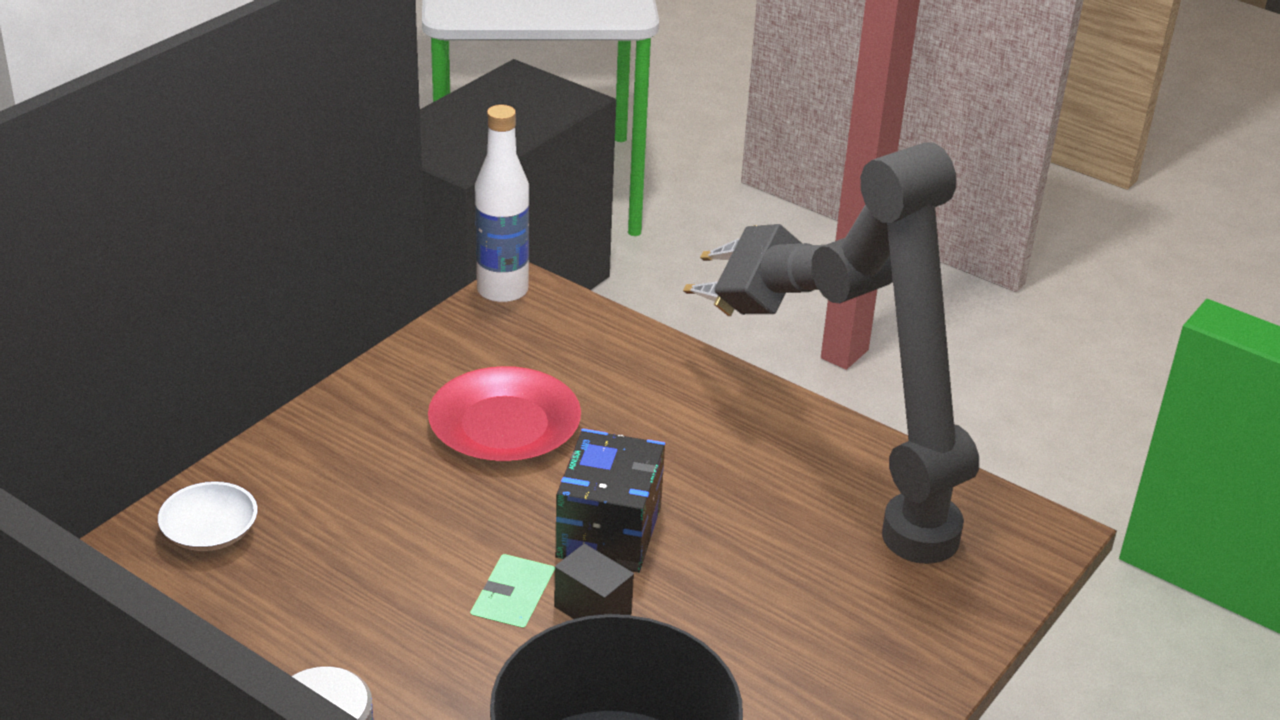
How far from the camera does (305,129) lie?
1.957m

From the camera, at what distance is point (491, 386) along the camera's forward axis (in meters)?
1.886

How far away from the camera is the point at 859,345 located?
3182 millimetres

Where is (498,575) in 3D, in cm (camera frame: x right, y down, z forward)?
(-13.4, 20.4, 166.5)

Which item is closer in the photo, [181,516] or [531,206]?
[181,516]

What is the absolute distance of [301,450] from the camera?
5.913 ft

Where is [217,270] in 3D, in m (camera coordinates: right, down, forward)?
(-0.463, -0.098, 1.928)

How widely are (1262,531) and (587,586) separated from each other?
1.413 m

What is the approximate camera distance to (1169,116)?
4.022 metres

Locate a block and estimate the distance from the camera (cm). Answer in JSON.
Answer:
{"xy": [592, 585], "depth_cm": 158.6}

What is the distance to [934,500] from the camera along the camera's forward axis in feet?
5.483

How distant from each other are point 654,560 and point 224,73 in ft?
2.211

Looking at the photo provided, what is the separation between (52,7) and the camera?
219.2cm

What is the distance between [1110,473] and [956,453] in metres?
1.421

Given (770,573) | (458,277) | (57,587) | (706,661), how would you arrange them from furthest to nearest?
(458,277) → (770,573) → (706,661) → (57,587)

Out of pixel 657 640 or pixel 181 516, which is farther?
pixel 181 516

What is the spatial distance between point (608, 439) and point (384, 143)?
0.569m

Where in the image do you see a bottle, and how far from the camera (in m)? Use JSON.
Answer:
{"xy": [502, 213], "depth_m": 1.962}

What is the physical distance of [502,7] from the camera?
328.1 centimetres
